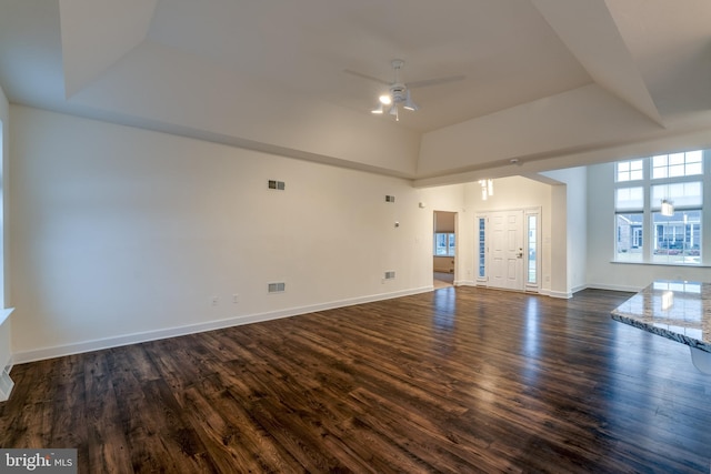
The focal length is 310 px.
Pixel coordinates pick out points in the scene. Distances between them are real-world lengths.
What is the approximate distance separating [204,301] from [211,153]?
2.22m

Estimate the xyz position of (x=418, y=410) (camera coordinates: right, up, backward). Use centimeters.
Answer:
(51, -140, -253)

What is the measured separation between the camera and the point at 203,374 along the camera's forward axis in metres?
3.17

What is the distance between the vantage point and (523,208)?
821cm

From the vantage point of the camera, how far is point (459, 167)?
20.2 feet

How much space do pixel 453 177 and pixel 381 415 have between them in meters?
5.47

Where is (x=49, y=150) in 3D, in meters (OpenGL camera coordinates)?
(-3.55, 1.01, -3.63)

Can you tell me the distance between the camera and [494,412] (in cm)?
249

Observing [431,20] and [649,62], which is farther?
[431,20]

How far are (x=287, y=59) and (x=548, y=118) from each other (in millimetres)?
3835

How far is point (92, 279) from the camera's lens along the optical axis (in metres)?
3.84

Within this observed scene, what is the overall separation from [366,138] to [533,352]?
13.9 feet

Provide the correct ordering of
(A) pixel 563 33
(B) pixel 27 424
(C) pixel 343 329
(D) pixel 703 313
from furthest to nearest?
(C) pixel 343 329, (A) pixel 563 33, (B) pixel 27 424, (D) pixel 703 313

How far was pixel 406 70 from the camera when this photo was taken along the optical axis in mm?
3949

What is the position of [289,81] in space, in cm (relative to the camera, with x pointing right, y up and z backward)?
(-90, 212, -425)

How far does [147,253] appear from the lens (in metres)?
4.20

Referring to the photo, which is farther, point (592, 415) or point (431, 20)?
point (431, 20)

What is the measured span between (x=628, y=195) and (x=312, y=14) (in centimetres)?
934

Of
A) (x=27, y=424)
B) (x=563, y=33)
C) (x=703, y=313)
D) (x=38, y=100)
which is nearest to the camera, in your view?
(x=703, y=313)

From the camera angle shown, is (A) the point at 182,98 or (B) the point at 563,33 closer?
(B) the point at 563,33

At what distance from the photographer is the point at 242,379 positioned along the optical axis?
3.07 m

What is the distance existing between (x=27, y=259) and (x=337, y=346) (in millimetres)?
3665

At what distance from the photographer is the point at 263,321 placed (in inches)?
205
